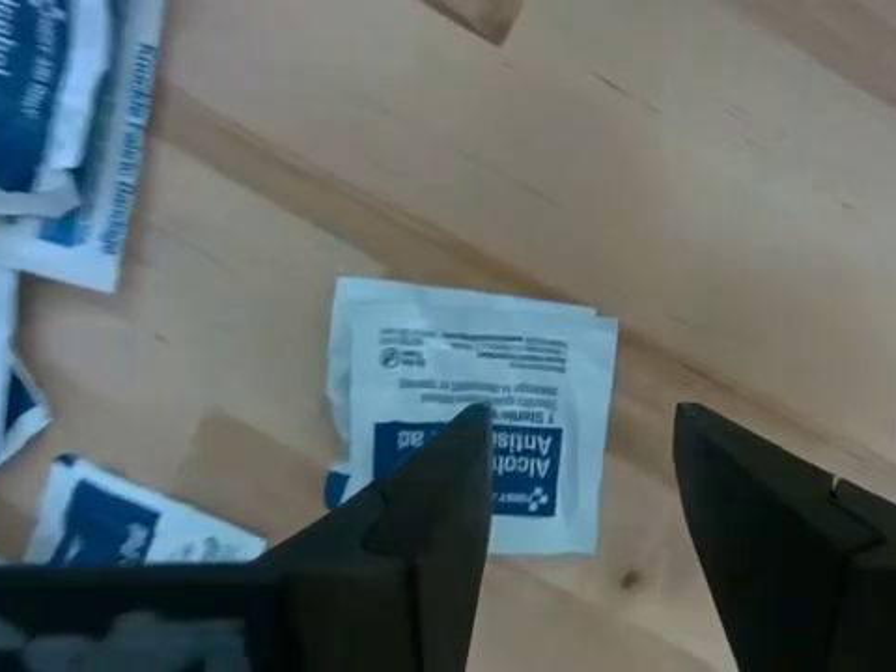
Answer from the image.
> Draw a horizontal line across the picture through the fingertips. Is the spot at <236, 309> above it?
Yes.
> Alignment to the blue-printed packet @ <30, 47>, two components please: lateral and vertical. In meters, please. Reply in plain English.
Centering the claw on the blue-printed packet @ <30, 47> means moving it 0.095 meters to the left and 0.065 meters up.
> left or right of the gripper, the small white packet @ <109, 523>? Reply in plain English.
With the gripper as reference, the small white packet @ <109, 523> sits to the left.
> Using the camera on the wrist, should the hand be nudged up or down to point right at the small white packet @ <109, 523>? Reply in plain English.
To point right at the small white packet @ <109, 523>, the image-frame shift for the gripper is down.
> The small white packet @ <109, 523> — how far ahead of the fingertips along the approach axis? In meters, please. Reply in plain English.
Depth-wise, along the approach, the small white packet @ <109, 523> lies in front of the fingers by 0.010 meters.
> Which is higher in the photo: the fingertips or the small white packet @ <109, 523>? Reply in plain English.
In the photo, the fingertips appear higher than the small white packet @ <109, 523>.
